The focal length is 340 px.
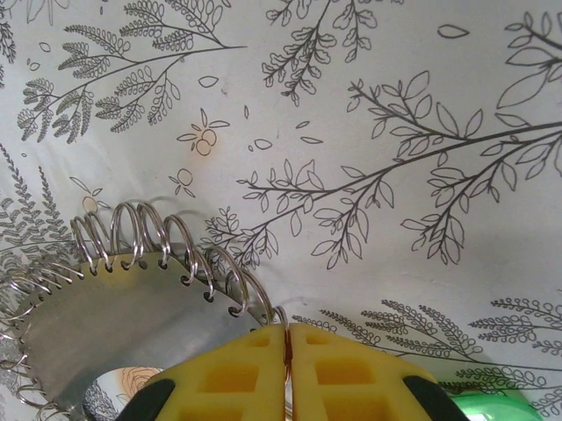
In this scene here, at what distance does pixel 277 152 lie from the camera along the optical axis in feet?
0.30

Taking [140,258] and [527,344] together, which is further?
[140,258]

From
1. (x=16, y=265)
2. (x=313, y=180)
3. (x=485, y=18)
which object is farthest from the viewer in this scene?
(x=16, y=265)

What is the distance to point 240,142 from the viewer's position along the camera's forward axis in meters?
0.10

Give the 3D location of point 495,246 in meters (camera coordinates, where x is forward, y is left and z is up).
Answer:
(0.076, -0.047, -0.008)

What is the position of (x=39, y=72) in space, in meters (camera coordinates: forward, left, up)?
(0.124, 0.089, 0.051)

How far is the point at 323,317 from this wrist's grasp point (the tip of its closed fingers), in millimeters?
14

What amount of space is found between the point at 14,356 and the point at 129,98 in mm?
185

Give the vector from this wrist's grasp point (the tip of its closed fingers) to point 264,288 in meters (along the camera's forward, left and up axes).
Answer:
(0.015, 0.007, 0.011)

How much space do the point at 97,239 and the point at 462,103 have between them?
135 mm

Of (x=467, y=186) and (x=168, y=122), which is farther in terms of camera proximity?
(x=168, y=122)

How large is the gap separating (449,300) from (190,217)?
0.260ft

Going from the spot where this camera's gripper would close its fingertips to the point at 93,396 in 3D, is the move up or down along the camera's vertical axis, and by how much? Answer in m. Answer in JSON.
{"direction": "down", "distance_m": 0.062}

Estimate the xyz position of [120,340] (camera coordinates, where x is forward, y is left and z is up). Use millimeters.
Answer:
(146, 70, -56)

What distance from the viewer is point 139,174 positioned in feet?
0.39

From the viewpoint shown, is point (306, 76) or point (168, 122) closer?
point (306, 76)

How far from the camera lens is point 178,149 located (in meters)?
0.11

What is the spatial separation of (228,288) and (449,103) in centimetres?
8.3

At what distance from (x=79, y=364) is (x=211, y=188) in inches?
5.14

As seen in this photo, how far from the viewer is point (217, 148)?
0.329ft

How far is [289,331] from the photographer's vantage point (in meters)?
0.08

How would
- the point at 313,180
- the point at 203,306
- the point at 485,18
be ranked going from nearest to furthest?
the point at 485,18 → the point at 313,180 → the point at 203,306

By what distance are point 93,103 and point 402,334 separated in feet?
0.40

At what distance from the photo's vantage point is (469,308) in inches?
3.24

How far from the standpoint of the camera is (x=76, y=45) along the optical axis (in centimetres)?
11.3

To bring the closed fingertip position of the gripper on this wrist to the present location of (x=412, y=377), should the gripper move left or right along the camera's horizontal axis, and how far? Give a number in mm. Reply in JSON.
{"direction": "right", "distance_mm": 23}

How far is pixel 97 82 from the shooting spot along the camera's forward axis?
4.46 inches
